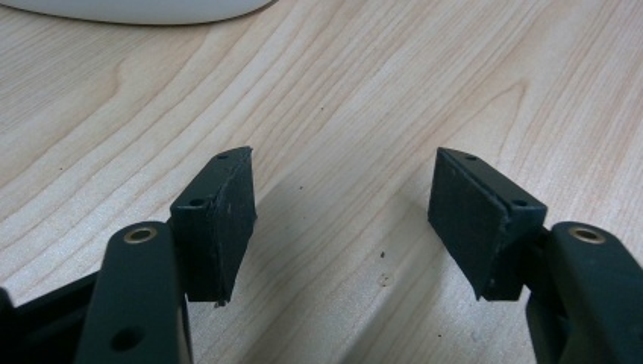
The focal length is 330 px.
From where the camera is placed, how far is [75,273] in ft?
0.318

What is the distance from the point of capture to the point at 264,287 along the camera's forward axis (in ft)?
0.315

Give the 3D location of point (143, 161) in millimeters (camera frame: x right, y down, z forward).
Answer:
(-62, -7, 114)

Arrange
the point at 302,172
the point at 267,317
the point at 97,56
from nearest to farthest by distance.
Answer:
the point at 267,317
the point at 302,172
the point at 97,56

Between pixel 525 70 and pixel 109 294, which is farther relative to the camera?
pixel 525 70

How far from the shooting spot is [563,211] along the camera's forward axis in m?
0.108

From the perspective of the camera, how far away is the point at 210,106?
12.4 cm

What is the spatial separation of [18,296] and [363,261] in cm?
10.0

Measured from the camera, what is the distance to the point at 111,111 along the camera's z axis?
123 mm

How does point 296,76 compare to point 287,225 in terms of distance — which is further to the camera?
point 296,76

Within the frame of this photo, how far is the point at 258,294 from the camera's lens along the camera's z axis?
0.312ft

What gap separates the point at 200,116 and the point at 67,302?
0.254ft

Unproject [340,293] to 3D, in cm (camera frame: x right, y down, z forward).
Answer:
(0.6, 3.3, 9.6)

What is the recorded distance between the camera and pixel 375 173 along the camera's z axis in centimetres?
11.3

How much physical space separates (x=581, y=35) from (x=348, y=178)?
0.128 m

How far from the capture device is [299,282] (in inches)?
3.81

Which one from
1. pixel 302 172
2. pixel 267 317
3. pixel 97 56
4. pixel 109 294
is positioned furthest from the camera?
pixel 97 56

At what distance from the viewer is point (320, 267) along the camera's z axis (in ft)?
0.324

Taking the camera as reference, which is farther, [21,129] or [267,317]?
[21,129]

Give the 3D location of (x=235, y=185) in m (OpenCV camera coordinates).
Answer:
(-0.021, 0.001, 0.081)

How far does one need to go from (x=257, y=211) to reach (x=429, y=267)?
0.057m

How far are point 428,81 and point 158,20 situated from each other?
11.6 centimetres

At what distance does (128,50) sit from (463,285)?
0.508 feet
